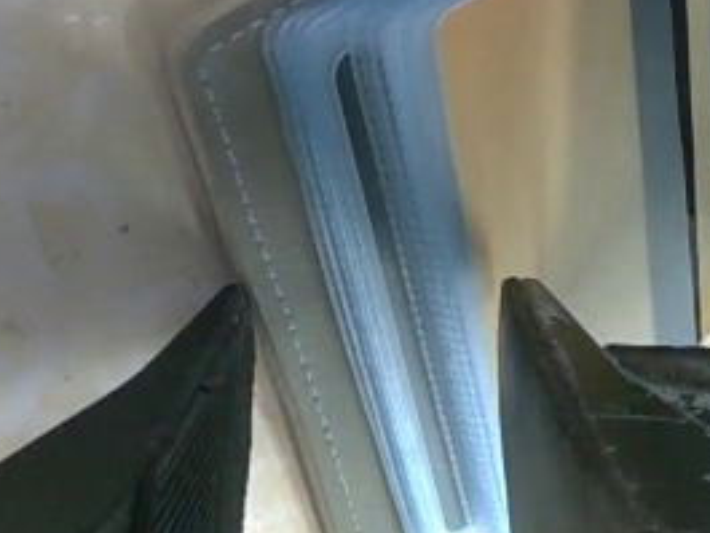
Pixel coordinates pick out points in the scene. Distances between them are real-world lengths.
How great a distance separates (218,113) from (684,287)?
9.3cm

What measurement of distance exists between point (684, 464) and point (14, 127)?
79mm

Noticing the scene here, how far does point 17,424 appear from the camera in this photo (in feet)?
0.465

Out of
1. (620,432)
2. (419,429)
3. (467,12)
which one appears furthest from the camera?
(419,429)

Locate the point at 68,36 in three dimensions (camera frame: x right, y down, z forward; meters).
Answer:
(-0.031, -0.025, 0.126)

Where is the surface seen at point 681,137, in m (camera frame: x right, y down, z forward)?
(0.051, -0.020, 0.178)

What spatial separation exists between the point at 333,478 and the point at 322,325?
1.13 inches

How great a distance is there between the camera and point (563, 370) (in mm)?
110

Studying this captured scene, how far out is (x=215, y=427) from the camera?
0.345 feet

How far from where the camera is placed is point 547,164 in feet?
0.521

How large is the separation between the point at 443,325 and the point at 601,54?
0.044m

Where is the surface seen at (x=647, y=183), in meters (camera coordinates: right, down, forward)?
(0.045, -0.013, 0.177)

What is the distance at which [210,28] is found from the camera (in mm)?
135

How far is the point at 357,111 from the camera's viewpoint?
0.137m

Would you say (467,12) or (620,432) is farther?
(467,12)

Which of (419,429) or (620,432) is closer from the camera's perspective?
(620,432)

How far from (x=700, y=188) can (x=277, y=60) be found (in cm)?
8.4

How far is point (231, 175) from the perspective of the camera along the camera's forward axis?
0.143 meters

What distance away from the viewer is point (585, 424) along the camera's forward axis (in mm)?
97

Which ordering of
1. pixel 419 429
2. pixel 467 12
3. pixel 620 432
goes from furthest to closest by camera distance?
1. pixel 419 429
2. pixel 467 12
3. pixel 620 432

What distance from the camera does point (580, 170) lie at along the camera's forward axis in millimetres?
165

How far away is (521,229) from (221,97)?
0.047 m
